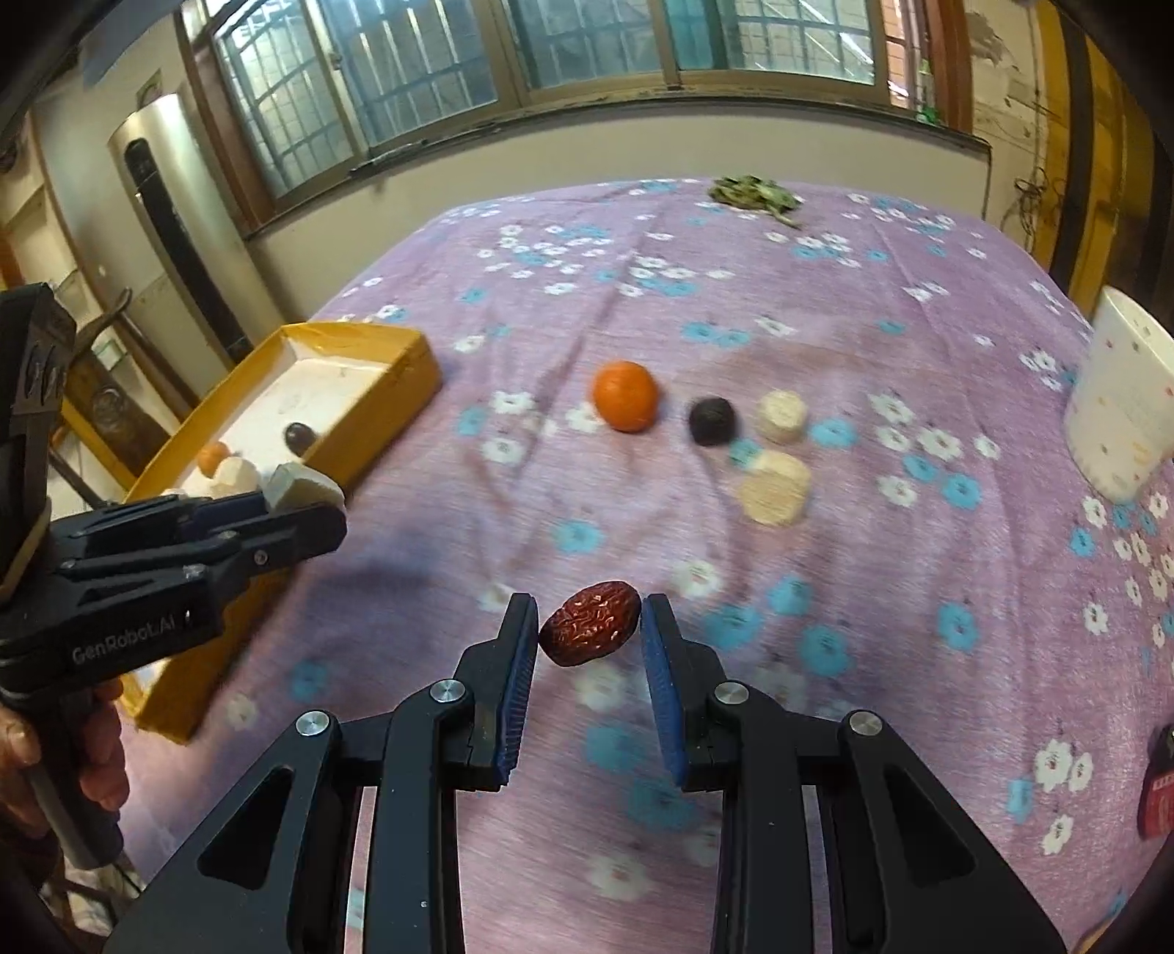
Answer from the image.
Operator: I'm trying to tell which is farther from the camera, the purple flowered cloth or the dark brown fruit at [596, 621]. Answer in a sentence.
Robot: Comparing the dark brown fruit at [596, 621] and the purple flowered cloth, the more distant object is the purple flowered cloth.
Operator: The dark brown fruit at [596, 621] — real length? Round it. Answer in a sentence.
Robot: A ruler laid along the dark brown fruit at [596, 621] would read about 3 centimetres.
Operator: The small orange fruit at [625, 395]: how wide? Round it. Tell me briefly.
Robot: The small orange fruit at [625, 395] measures 3 centimetres across.
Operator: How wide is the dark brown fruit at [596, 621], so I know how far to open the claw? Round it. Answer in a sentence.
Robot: A gripper closing on the dark brown fruit at [596, 621] needs an opening of about 2 centimetres.
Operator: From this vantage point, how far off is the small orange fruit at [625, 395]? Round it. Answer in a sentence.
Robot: The camera depth at the small orange fruit at [625, 395] is 21 centimetres.
